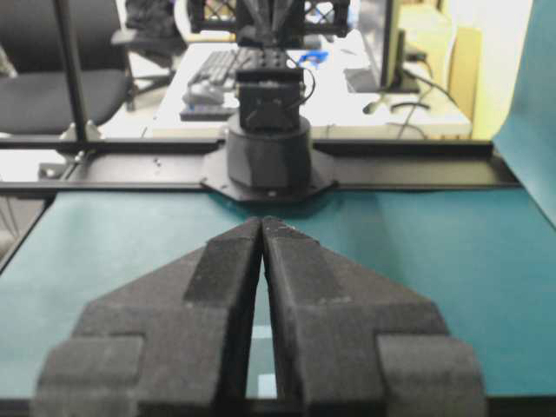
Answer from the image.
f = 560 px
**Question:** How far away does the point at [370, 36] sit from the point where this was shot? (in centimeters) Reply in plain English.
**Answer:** Along the camera's viewing axis, the point at [370, 36] is 124.6 cm out.

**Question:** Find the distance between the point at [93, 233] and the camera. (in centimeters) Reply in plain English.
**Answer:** The camera is separated from the point at [93, 233] by 66.2 cm.

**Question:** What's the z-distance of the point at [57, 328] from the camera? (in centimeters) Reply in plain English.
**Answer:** The point at [57, 328] has a depth from the camera of 52.2 cm.

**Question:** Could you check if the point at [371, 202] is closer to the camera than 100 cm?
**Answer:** yep

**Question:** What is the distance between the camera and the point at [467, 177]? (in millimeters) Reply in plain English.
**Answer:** From the viewpoint of this photo, the point at [467, 177] is 776 mm away.

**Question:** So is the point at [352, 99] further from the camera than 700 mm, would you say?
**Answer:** yep

